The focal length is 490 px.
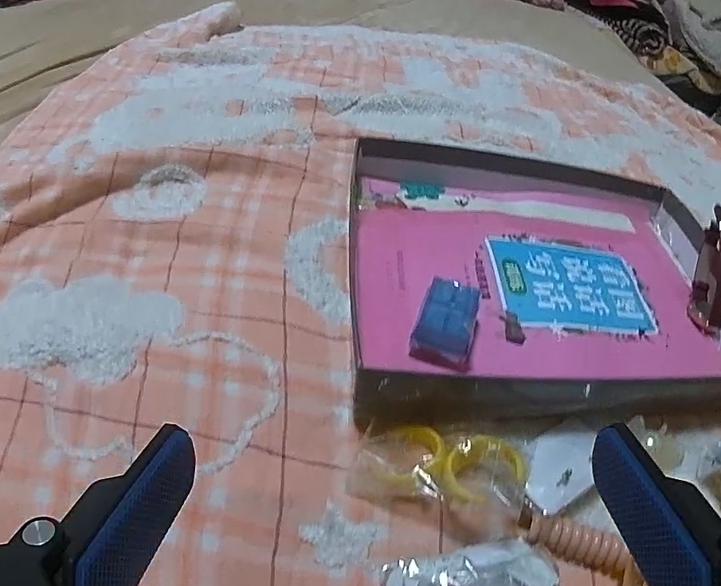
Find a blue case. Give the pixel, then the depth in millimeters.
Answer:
(444, 320), 257 millimeters

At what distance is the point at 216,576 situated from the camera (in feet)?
0.59

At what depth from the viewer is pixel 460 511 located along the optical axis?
0.21 meters

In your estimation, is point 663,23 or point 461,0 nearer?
point 461,0

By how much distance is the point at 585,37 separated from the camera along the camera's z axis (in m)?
1.04

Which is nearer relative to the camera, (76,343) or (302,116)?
(76,343)

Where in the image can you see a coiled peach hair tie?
[583, 543]

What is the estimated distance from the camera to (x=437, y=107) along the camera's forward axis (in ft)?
1.70

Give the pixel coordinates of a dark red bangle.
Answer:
(715, 268)

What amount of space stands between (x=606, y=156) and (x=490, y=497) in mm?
453

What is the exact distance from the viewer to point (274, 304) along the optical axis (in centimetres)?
29.0

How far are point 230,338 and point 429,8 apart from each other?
1020mm

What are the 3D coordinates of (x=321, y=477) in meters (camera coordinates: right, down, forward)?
(-0.019, 0.087, 0.219)

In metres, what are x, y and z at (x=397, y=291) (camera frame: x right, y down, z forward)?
(0.023, -0.001, 0.304)

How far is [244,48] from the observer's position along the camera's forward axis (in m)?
0.61

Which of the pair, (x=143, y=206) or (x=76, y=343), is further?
(x=143, y=206)

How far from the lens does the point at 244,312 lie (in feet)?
0.92

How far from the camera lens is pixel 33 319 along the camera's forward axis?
0.26 meters

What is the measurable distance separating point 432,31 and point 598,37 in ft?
2.02

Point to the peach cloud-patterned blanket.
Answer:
(89, 236)

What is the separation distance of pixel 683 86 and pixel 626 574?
1820 mm
